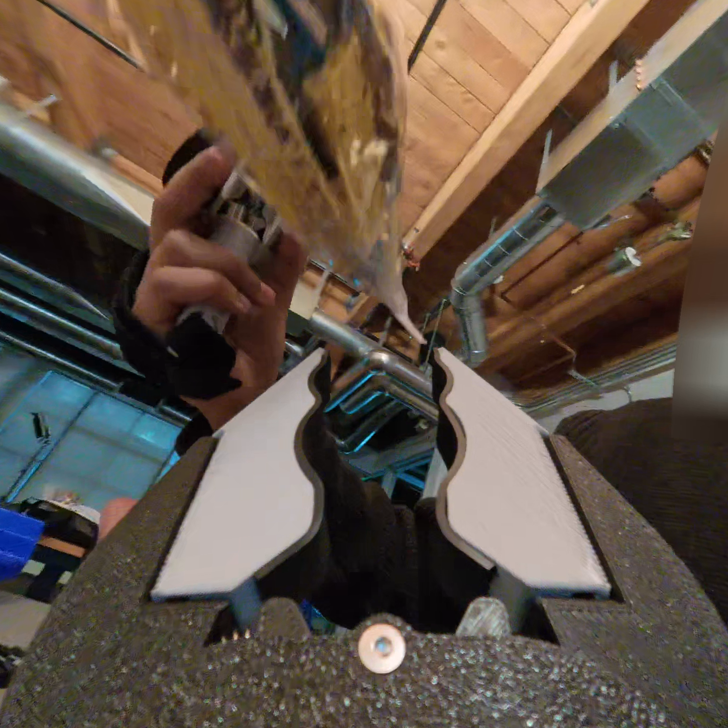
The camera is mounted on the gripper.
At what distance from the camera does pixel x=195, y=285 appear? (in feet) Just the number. 0.7
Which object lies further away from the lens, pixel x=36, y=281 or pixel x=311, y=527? pixel x=36, y=281
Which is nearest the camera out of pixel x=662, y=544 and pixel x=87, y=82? pixel x=662, y=544
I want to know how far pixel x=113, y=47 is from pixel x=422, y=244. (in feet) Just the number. 6.3
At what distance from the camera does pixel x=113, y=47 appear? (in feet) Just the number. 7.3
